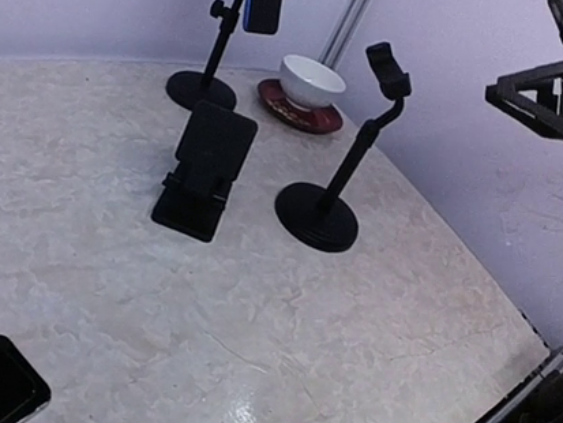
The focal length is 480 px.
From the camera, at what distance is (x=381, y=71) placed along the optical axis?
487mm

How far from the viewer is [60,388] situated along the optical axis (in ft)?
1.045

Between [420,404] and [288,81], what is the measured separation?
1.780 ft

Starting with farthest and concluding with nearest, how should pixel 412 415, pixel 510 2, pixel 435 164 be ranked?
pixel 435 164
pixel 510 2
pixel 412 415

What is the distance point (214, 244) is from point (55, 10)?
1.490 ft

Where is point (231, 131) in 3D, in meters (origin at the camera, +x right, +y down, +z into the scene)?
(-0.050, -0.081, 0.482)

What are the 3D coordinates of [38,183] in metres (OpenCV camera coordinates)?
(-0.254, -0.033, 0.463)

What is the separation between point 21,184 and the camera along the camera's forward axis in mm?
449

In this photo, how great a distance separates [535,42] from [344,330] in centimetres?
56.7

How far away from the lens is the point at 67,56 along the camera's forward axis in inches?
27.55

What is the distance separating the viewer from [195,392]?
1.207 feet

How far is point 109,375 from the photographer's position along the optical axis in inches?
13.57

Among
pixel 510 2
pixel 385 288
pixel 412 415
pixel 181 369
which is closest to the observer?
pixel 181 369

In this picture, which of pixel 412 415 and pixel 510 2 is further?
pixel 510 2

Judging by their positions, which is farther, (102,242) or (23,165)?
(23,165)

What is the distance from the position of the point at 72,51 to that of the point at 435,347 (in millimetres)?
683

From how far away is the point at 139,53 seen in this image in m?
0.775

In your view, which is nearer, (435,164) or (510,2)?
(510,2)

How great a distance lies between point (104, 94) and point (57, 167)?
18.4 cm

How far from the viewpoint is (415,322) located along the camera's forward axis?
0.549 meters

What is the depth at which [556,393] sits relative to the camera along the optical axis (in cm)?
47.5

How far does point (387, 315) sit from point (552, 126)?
11.20 inches

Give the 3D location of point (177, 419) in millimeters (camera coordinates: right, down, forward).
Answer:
(-79, 161, 343)
